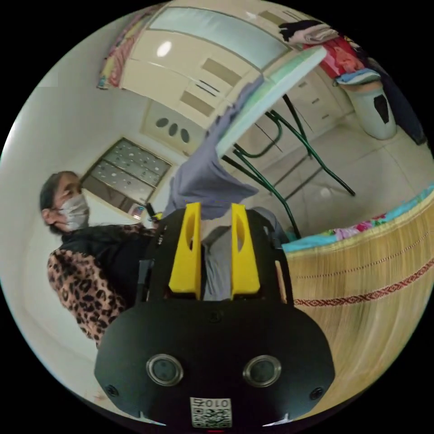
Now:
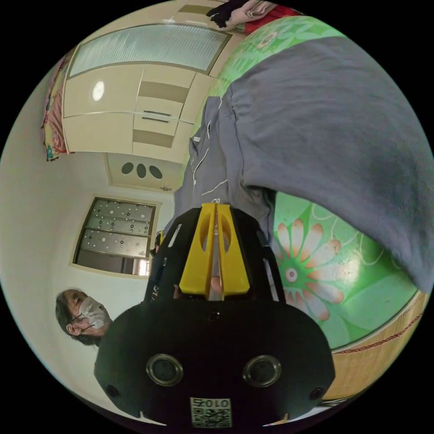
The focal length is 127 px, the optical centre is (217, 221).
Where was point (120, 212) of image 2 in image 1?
[138, 158]
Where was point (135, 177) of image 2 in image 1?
[165, 133]
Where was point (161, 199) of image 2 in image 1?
[178, 161]
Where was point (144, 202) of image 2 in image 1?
[163, 158]
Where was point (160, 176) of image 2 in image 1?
[186, 140]
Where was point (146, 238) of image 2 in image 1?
[151, 188]
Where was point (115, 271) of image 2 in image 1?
[114, 204]
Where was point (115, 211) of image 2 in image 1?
[135, 155]
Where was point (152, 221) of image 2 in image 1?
[162, 176]
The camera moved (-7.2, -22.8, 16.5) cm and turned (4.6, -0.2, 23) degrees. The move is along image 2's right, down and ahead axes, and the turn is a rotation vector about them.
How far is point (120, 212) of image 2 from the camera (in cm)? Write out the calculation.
In image 1: (138, 158)
Lens distortion: too large to triangulate
Depth ≈ 211.8 cm
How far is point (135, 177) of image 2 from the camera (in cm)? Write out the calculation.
In image 1: (165, 133)
Lens distortion: too large to triangulate
Depth ≈ 212.3 cm
